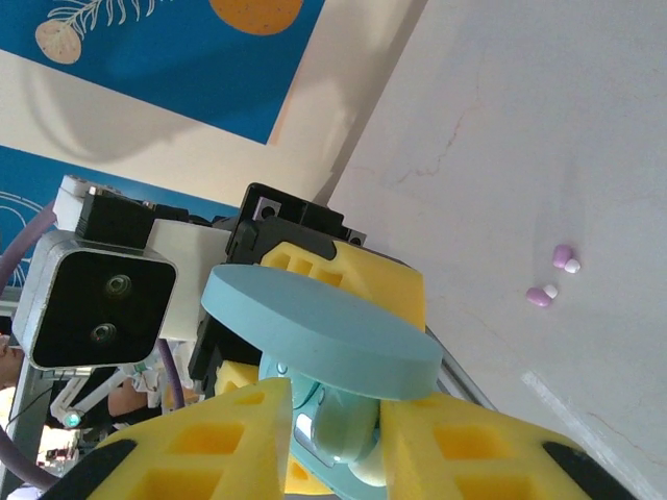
Input: Give me the direct distance from the surface at <450, 331> to the surface at <637, 267>. Give it in metres.
Output: Looks like 0.193 meters.
Input: From this vantage point, how far off is the surface at <474, 288>? Give it in metres.
Output: The depth is 0.446 meters.
Input: Would you say the surface at <346, 76> lies more than 1.5 meters from where the camera is? (yes/no)
Output: No.
Input: what is distance of the surface at <503, 133> to the camera
Give it in metres.
Output: The depth is 0.454 meters.
Input: What depth does the camera see the surface at <637, 267> at? Give it in metres.
Output: Approximately 0.324 meters.
Input: Any idea how far the surface at <474, 288> is from the surface at <217, 128>? Give it in metres.
Output: Just about 0.459 meters.
